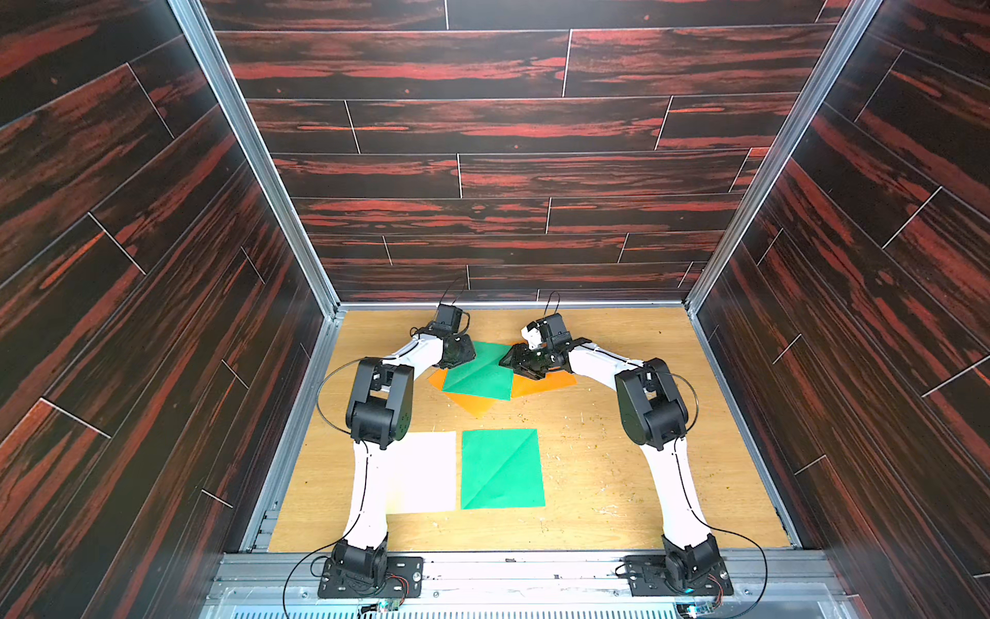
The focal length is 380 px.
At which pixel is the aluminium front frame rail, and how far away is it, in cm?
(244, 584), 74.2 cm
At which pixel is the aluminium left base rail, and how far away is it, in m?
(258, 538), 0.823 m
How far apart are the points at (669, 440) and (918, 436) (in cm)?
37.6
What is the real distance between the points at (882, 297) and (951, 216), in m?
0.145
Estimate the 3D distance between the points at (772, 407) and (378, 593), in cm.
97.3
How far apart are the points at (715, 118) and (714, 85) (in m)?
0.069
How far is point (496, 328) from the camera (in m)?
1.178
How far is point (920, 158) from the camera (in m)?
0.588
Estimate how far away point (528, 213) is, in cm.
98.7
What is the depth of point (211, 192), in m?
0.761
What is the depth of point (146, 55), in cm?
60.8
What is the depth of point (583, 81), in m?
0.756
